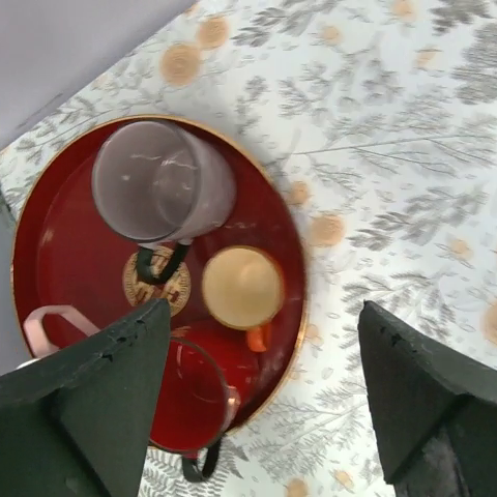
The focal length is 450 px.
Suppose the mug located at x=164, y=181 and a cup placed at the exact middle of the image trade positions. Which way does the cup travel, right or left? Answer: Left.
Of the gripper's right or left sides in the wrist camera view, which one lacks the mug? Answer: Right.
